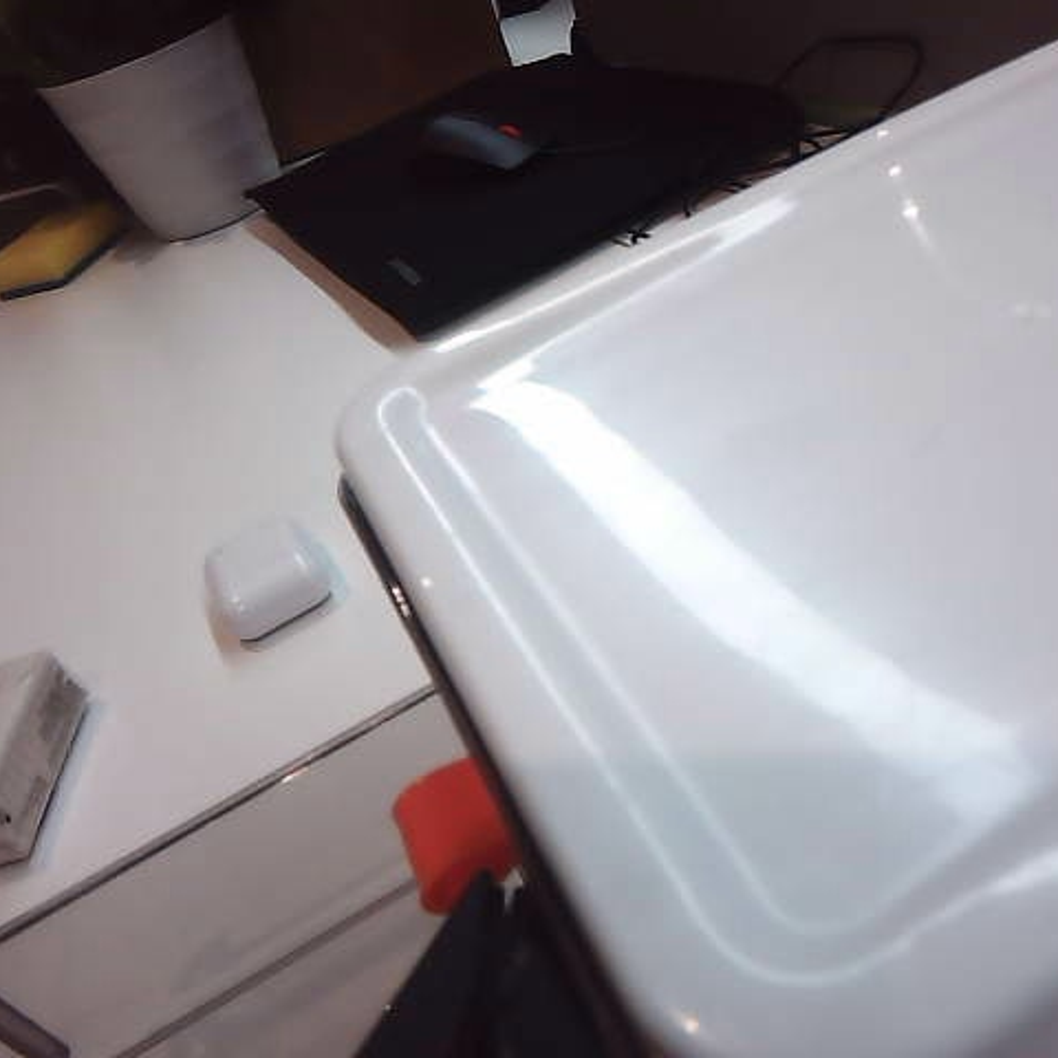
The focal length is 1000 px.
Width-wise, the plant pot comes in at 13.2 centimetres.
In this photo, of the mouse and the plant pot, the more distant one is the plant pot.
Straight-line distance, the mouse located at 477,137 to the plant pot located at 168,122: 28.3 centimetres.
